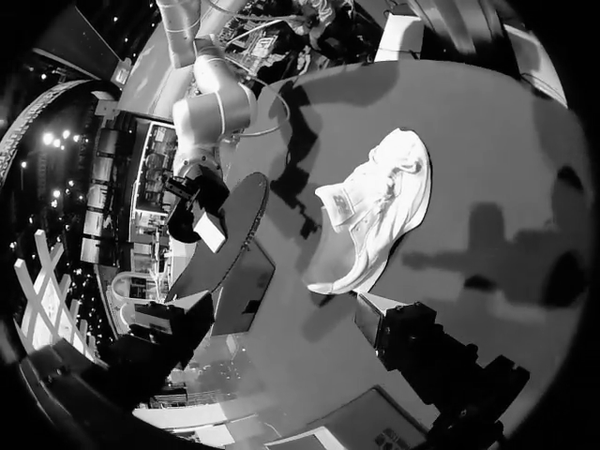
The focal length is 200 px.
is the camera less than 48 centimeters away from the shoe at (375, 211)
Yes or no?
Yes
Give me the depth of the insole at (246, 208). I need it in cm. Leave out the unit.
18.2
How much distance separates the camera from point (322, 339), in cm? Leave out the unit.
37.4
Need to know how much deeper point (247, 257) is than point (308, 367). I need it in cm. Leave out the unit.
14.3
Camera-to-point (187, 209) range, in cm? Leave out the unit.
23.3
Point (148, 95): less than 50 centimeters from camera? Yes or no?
No
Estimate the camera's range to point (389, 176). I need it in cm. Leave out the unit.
23.7
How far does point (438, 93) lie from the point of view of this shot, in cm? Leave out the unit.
22.6
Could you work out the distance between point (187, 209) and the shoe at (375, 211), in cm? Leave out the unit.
24.0
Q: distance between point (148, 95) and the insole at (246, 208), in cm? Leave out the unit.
219.4
